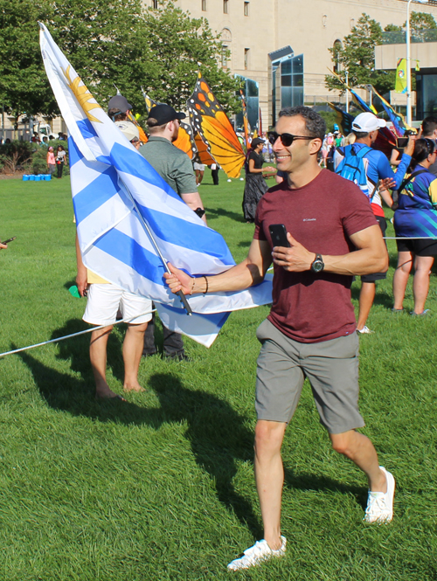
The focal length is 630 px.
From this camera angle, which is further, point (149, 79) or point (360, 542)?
point (149, 79)

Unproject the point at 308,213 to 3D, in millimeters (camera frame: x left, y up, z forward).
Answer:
(-447, 384, 3137)

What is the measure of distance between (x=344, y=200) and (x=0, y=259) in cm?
960

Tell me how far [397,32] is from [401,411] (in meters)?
48.3

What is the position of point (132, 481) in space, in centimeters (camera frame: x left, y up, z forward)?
(54, -121, 398)

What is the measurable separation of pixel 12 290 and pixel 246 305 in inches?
243

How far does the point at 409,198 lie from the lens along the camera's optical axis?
294 inches

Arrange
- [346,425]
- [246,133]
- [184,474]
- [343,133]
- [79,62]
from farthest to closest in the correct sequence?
[79,62]
[246,133]
[343,133]
[184,474]
[346,425]

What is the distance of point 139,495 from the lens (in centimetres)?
384

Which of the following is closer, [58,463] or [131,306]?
[58,463]

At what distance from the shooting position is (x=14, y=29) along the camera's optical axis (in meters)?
39.1

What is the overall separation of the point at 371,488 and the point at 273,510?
66cm

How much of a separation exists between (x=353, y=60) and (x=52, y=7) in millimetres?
41143

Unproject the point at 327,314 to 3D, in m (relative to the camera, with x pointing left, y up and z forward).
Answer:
(-0.56, -0.12, 3.21)

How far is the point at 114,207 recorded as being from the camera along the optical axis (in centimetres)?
423

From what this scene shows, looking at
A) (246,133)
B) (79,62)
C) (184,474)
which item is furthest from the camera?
(79,62)

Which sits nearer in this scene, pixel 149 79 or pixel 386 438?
pixel 386 438

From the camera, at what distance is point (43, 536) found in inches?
136

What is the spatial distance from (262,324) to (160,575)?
53.9 inches

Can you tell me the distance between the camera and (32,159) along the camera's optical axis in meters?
37.0

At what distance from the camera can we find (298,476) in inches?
157

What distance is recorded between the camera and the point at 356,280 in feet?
31.9

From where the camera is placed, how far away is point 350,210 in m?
3.10
